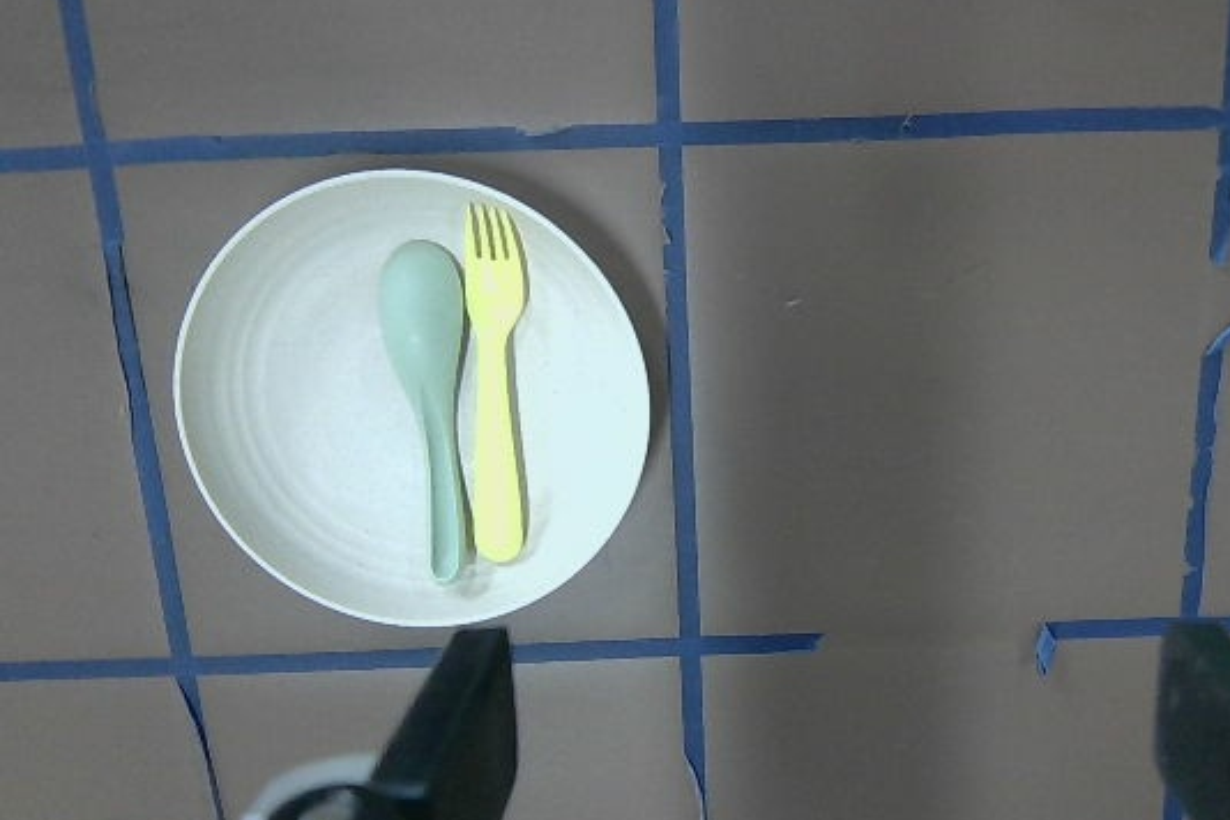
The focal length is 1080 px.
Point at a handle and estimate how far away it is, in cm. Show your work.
Pixel: (498, 507)
Endpoints: (498, 346), (498, 560)
Span in the image = 560 - 346 = 214 px
True span ≈ 9.6 cm
Distance from the camera = focal length × true span / span in the image = 1080 × 9.6 / 214 = 48.4 cm
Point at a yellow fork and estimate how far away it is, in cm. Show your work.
Pixel: (494, 245)
Endpoints: (496, 208), (496, 560)
Span in the image = 560 - 208 = 352 px
True span ≈ 15.5 cm
Distance from the camera = focal length × true span / span in the image = 1080 × 15.5 / 352 = 47.6 cm
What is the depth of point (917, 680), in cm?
51.8
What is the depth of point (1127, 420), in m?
0.488
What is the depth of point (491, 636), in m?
0.139
